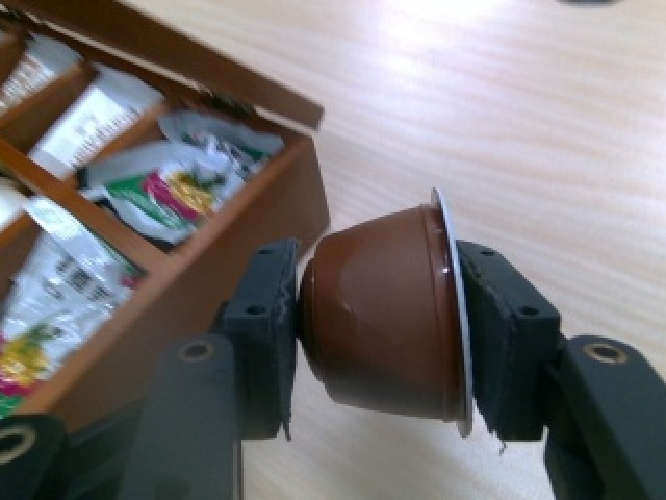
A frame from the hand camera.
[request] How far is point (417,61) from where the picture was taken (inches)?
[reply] 10.0 in, roughly.
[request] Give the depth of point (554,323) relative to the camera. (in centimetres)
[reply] Roughly 7.0 cm.
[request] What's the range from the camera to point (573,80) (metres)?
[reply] Point (573,80) sits about 0.229 m away.
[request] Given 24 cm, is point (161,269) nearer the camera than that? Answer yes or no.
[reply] yes
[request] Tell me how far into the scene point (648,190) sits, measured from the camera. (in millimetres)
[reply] About 187 mm.
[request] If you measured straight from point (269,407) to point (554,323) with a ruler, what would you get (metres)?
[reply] That's roughly 0.047 m.
